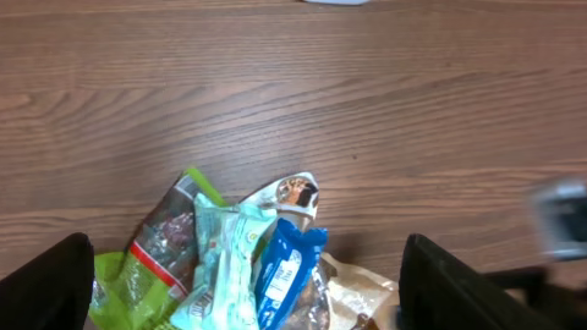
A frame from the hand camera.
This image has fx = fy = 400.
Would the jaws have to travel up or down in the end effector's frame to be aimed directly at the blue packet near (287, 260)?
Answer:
down
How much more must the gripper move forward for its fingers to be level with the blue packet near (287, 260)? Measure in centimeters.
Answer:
18.6
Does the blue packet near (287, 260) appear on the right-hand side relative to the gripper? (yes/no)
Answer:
yes
